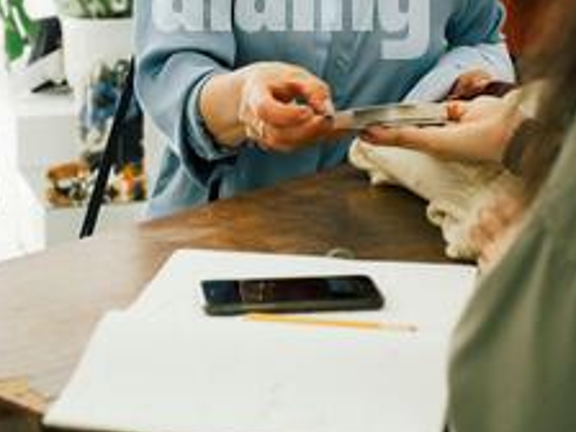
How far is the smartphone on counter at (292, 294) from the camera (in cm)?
132.6
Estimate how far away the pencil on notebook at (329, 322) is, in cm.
127.9
